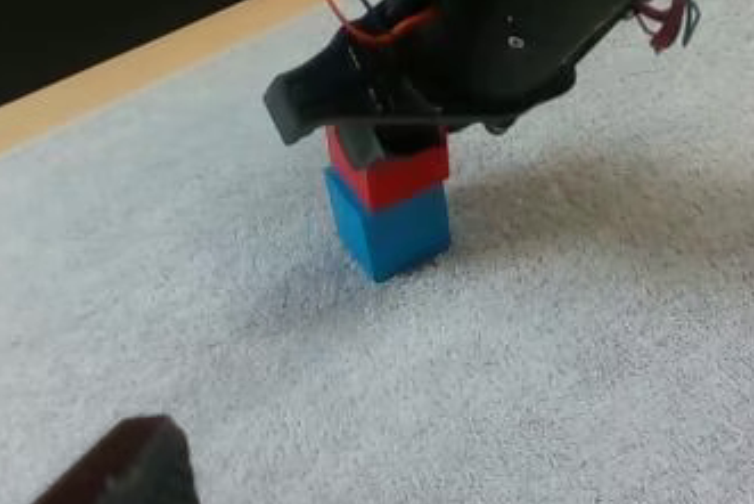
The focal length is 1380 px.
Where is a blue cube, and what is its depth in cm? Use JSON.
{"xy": [390, 240], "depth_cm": 60.2}
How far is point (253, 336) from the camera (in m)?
0.597
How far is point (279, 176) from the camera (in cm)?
67.8
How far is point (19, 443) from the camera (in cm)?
57.0
